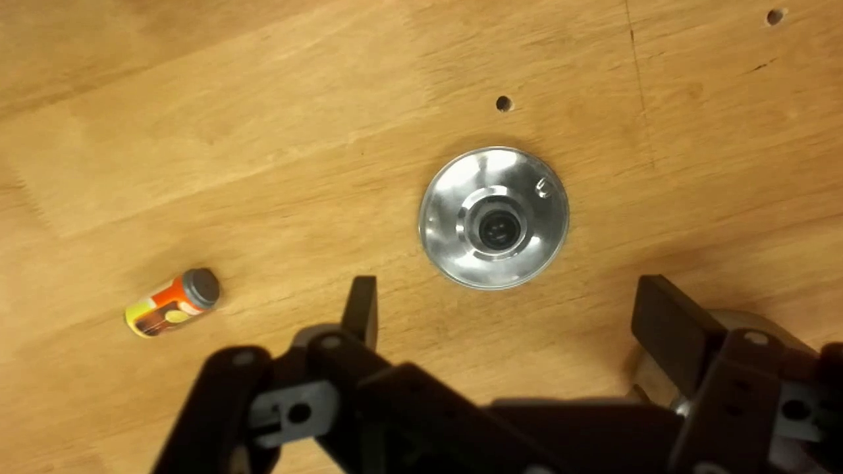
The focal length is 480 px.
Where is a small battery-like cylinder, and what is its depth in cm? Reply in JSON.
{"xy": [186, 297], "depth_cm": 30.8}
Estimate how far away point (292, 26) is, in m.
0.279
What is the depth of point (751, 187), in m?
0.309
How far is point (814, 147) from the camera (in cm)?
30.1
